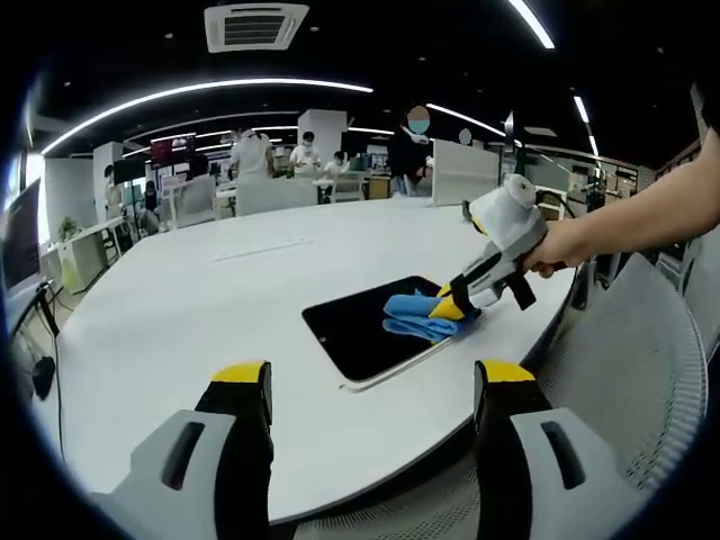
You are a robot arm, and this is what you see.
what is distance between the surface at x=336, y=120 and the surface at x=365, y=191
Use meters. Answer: They're about 2.505 m apart.
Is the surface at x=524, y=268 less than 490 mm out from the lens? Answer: Yes
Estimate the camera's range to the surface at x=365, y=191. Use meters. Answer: Depth: 3.566 m.
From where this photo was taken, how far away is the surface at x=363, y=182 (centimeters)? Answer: The depth is 344.0 cm.
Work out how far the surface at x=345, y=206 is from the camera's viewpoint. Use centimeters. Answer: About 125.8 cm from the camera.
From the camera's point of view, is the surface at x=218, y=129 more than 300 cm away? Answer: Yes
